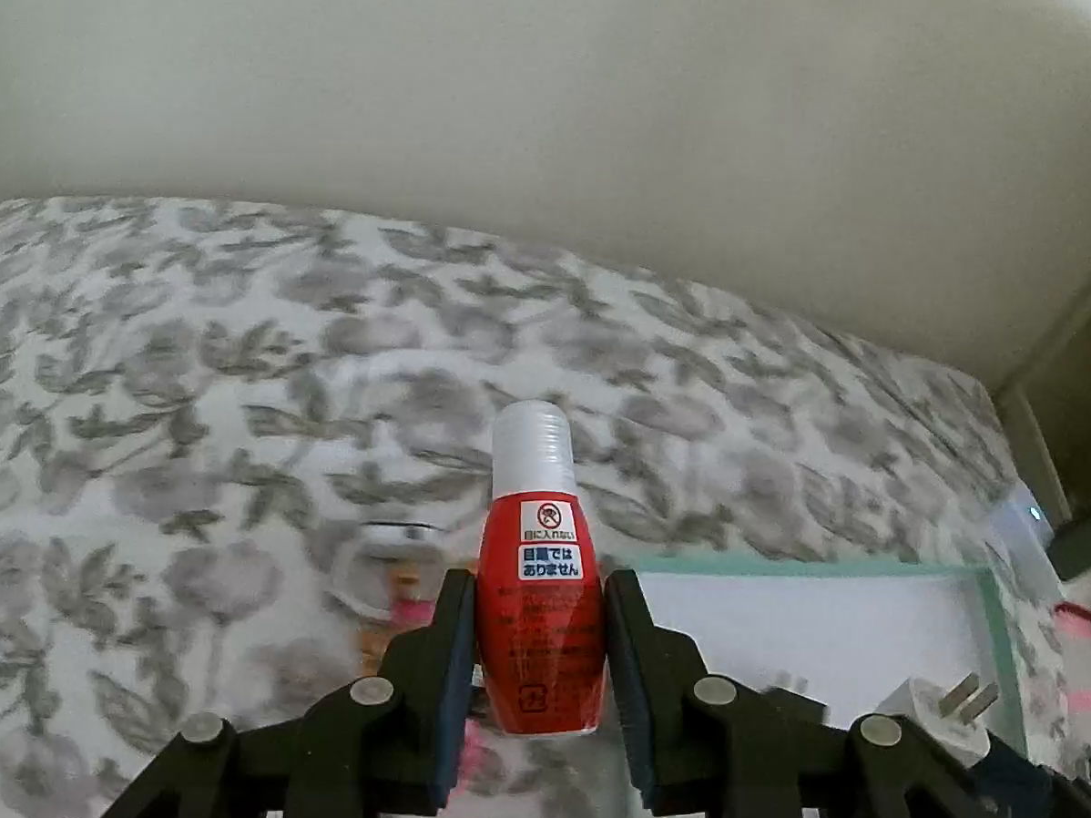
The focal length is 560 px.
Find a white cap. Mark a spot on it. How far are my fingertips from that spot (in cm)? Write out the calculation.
Where the fingertips would meet: at (533, 589), depth ≈ 13.1 cm
White cap: at (529, 432), depth ≈ 12.6 cm
Forward = object depth − fingertip depth = 12.6 − 13.1 = -0.5 cm
Right of the fingertips ≈ -0.1 cm
Down from the fingertips ≈ -3.7 cm
Straight-line distance = √(forward² + right² + down²) = √((-0.5)² + (-0.1)² + (-3.7)²) = 3.7 cm
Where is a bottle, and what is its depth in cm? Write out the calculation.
Location: (539, 592)
Edges: (477, 571), (596, 564)
Size in pixels = √((596 − 477)² + (571 − 564)²) = 119 px
Physical size ≈ 2.4 cm
Depth = focal length × physical size / size in pixels = 560 × 2.4 / 119 = 11.3 cm
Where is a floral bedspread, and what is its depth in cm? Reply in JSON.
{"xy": [94, 469], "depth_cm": 26.6}
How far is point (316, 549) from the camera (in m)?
0.27
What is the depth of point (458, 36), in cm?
34.7
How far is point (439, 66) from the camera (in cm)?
36.7
